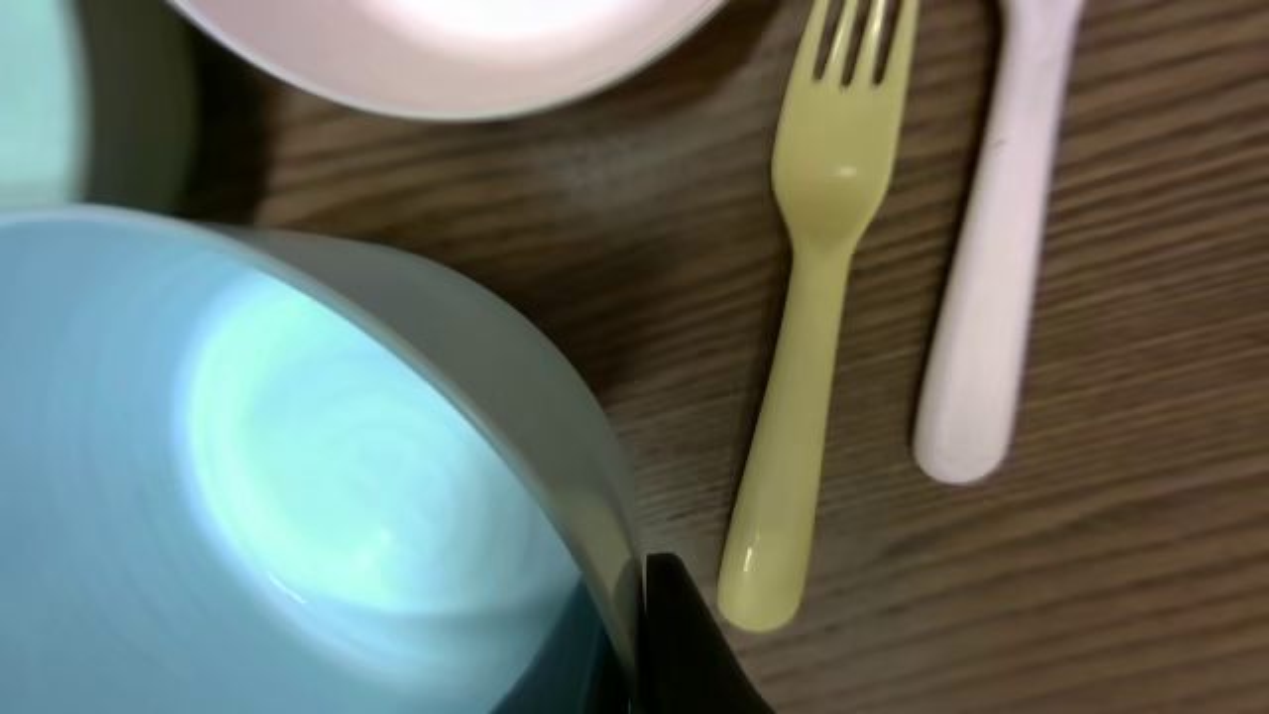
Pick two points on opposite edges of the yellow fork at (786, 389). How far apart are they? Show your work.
Physical span ~ 13.9 cm
Edge pixels: (739, 625), (849, 77)
Apparent span = sqrt((849 - 739)**2 + (625 - 77)**2) = 559 px
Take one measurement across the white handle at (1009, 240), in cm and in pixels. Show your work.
Physical span ~ 1.7 cm
Edge pixels: (962, 233), (1040, 246)
Apparent span = sqrt((1040 - 962)**2 + (246 - 233)**2) = 79 px
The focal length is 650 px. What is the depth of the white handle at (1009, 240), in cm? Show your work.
Depth = focal length * physical span / apparent span = 650 * 1.7 / 79 = 14.0 cm
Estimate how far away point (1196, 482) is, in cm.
16.1
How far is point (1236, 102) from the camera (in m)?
0.135
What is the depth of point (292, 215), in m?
0.154
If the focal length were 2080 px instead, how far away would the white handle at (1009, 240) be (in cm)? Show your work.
Depth = focal length * physical span / apparent span = 2080 * 1.7 / 79 = 44.8 cm
